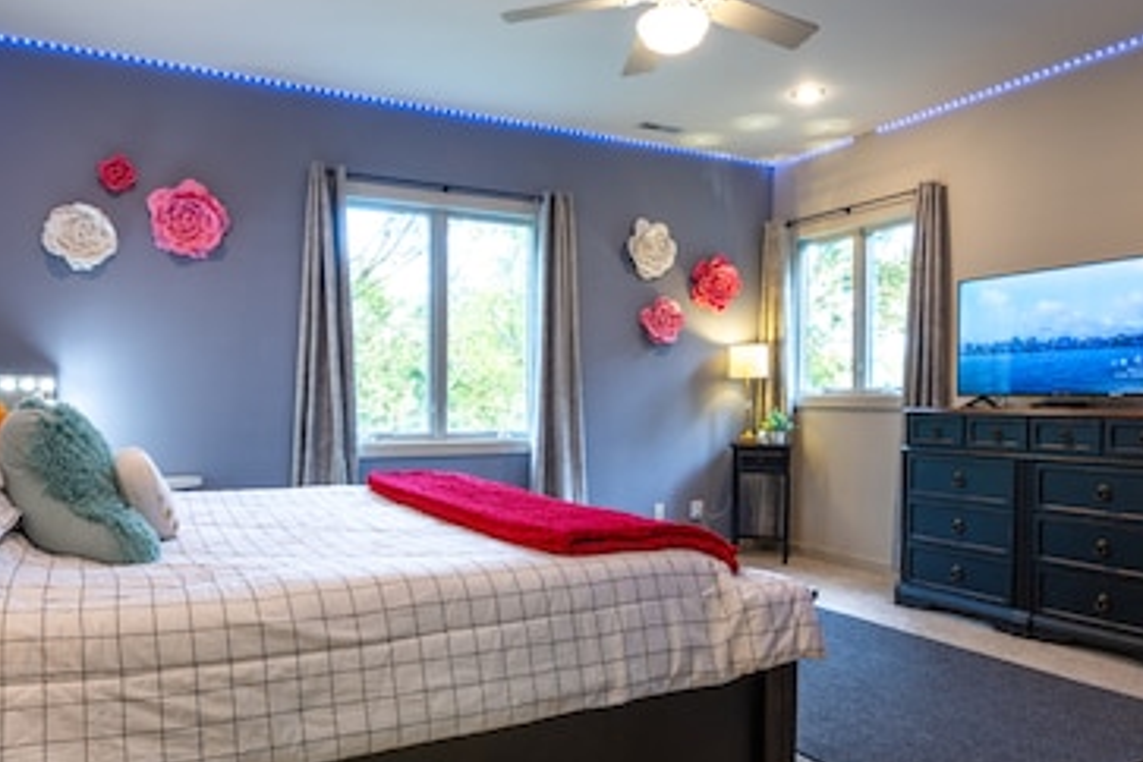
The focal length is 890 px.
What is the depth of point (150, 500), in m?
2.256
